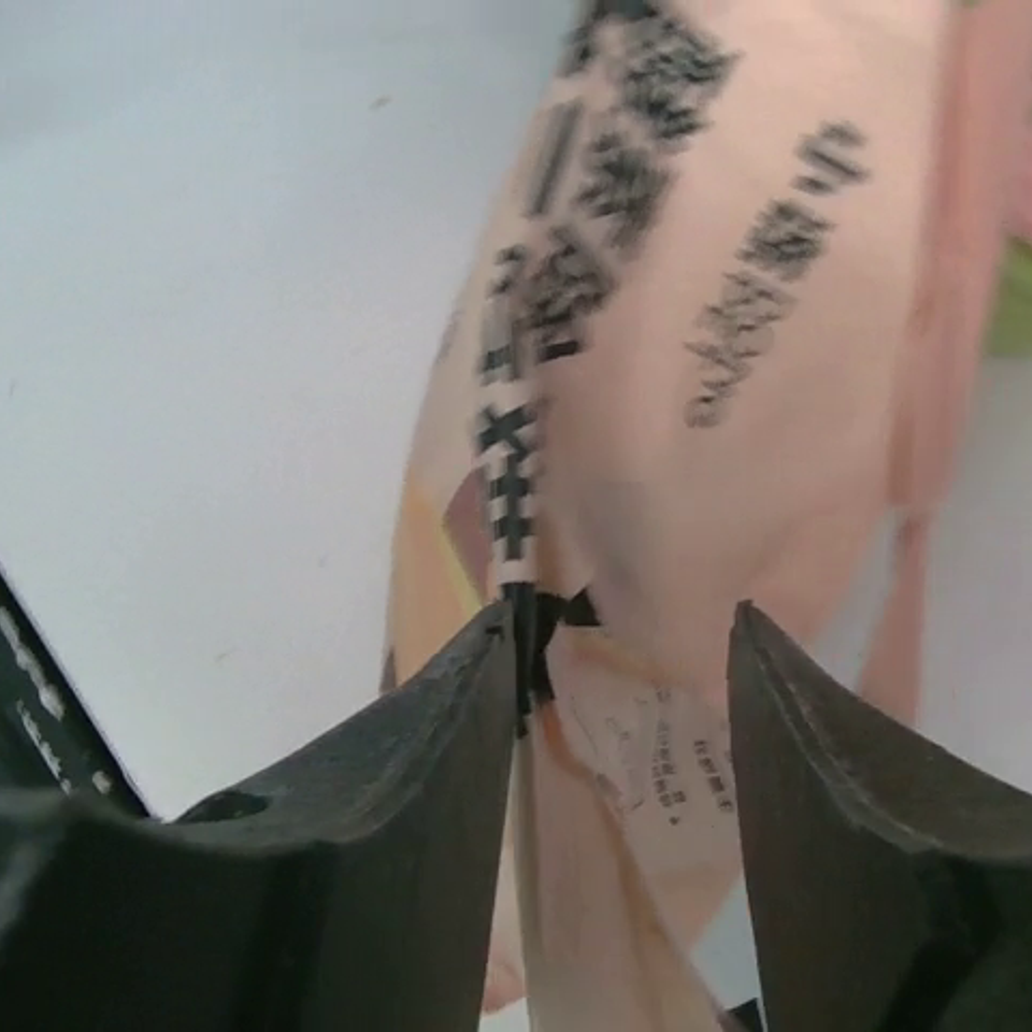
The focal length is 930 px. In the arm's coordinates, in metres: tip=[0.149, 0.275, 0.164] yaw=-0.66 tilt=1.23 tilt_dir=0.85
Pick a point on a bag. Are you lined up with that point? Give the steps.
Bag: at (710, 353)
Spot straight below the gripper: (534, 731)
Error right in the picture ≈ 0.020 m
Error up in the picture ≈ 0.060 m
Picture right, in the arm's axes = (cos(yaw), sin(yaw)) = (cos(-0.66), sin(-0.66)) = (0.790, -0.613)
Picture up, in the arm's axes = (-sin(yaw), cos(yaw)) = (0.613, 0.790)
Move = error right * picture right + error up * picture up = 0.020 * (0.790, -0.613) + 0.060 * (0.613, 0.790) = (0.053, 0.035) m
New position = tip + move = (0.149, 0.275) + (0.053, 0.035) = (0.202, 0.310) m
Length of the move = sqrt(0.053^2 + 0.035^2) = 0.064 m
Lined up (within 0.02 m)? 0.064 >= 0.02, so no
